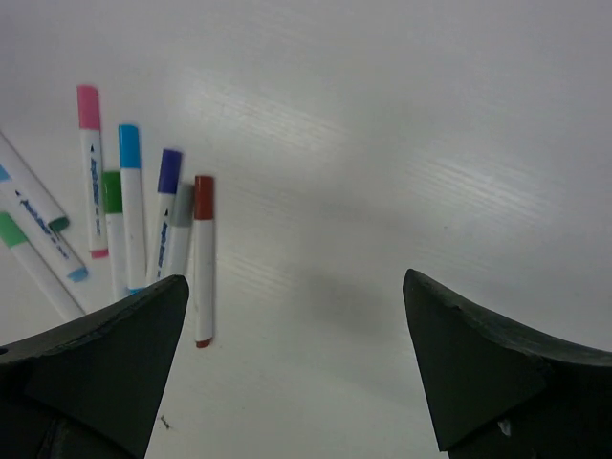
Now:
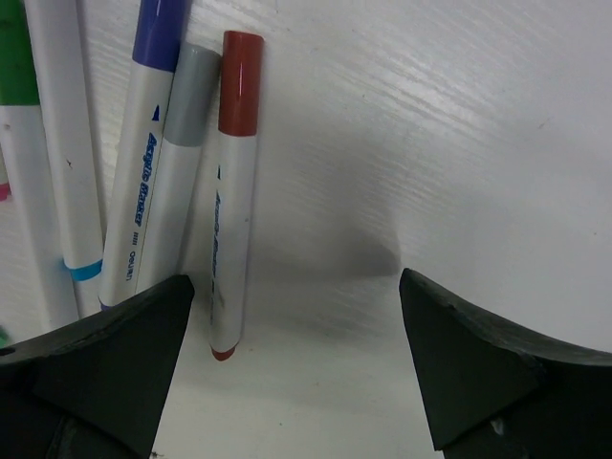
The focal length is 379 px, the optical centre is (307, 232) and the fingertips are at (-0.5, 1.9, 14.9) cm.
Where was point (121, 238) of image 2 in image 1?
[152, 273]
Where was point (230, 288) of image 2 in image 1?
[202, 300]
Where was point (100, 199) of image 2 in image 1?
[144, 254]
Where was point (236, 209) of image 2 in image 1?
[202, 257]
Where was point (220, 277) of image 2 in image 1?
[195, 293]
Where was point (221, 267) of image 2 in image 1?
[195, 288]
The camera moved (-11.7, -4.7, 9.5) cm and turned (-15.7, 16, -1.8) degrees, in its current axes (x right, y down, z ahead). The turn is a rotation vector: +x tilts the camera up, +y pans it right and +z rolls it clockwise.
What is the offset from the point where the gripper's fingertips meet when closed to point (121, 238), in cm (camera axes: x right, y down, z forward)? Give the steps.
In image 1: (152, 273)
Lens distortion: small
Corrected for the turn = (152, 273) rotated by (15.7, -16, 1.8) degrees = (5, 158)
Disparity in x = 5 - 121 = -116 px
Pixels from centre = 5 - 307 = -302 px
Depth = (focal length · move right - pixels from centre · move ahead) / disparity = (379 · (-11.7) - (-302) · 9.5) / (-116) = (-4434.3 - (-2869)) / (-116) = -1565.3 / (-116) = 13.5 cm
Right of the camera = (x - centre x) · depth / focal length = (121 - 307) · 13.5 / 379 = -6.6 cm
Down from the camera = (y - centre y) · depth / focal length = (238 - 232) · 13.5 / 379 = 0.2 cm
From the fingertips = (right, down, depth) - fingertips = (-6.6, 0.2, 13.5) - (-0.5, 1.9, 14.9) = (-6.1, -1.7, -1.4) cm
Between the fingers? no
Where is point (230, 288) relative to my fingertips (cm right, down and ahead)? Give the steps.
In image 1: (202, 300)
Lens distortion: small
Corrected for the turn = (202, 300) rotated by (15.7, -16, 1.8) degrees = (76, 191)
Disparity in x = 76 - 230 = -154 px
Pixels from centre = 76 - 307 = -231 px
Depth = (focal length · move right - pixels from centre · move ahead) / disparity = (379 · (-11.7) - (-231) · 9.5) / (-154) = (-4434.3 - (-2194.5)) / (-154) = -2239.8 / (-154) = 14.5 cm
Right of the camera = (x - centre x) · depth / focal length = (230 - 307) · 14.5 / 379 = -2.9 cm
Down from the camera = (y - centre y) · depth / focal length = (288 - 232) · 14.5 / 379 = 2.1 cm
From the fingertips = (right, down, depth) - fingertips = (-2.9, 2.1, 14.5) - (-0.5, 1.9, 14.9) = (-2.4, 0.2, -0.4) cm
Between the fingers? maybe
